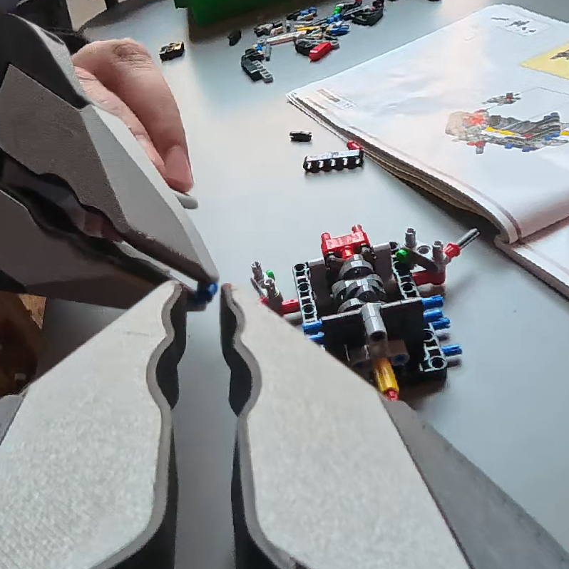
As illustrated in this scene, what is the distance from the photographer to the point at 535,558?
7.2 cm

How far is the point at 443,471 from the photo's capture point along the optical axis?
84 millimetres

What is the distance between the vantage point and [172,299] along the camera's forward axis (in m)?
0.123

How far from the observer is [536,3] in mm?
526

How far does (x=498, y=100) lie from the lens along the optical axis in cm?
41.2

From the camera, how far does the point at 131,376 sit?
3.79 inches

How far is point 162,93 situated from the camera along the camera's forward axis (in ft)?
0.725
